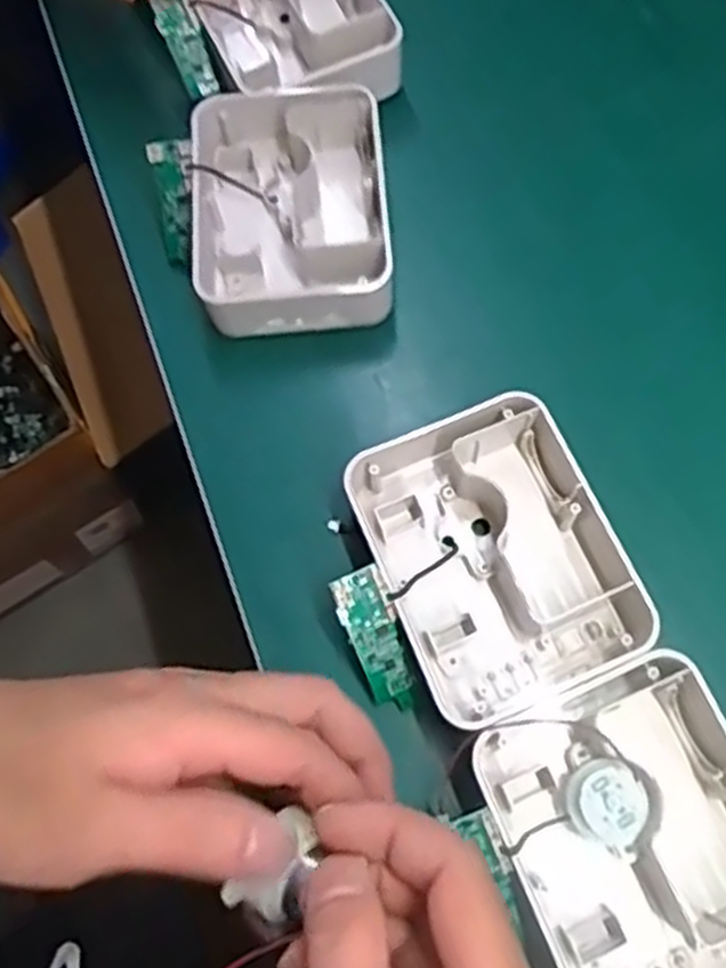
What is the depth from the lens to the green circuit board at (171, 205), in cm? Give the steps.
Edges: (167, 140), (174, 266)
Real size across the view: about 6.8 cm
Size in pixels = sqrt((174 - 167)^2 + (266 - 140)^2) = 126 px
Focal length: about 890 px
Distance from the camera = focal length * real size / size in pixels = 890 * 6.8 / 126 = 48.0 cm
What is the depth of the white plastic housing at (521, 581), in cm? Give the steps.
Edges: (430, 425), (563, 692)
Real size across the view: about 13.5 cm
Size in pixels = sqrt((563 - 430)^2 + (692 - 425)^2) = 298 px
Distance from the camera = focal length * real size / size in pixels = 890 * 13.5 / 298 = 40.3 cm
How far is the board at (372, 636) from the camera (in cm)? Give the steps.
Edges: (348, 573), (406, 709)
Real size across the view: about 6.4 cm
Size in pixels = sqrt((406 - 348)^2 + (709 - 573)^2) = 148 px
Distance from the camera = focal length * real size / size in pixels = 890 * 6.4 / 148 = 38.5 cm
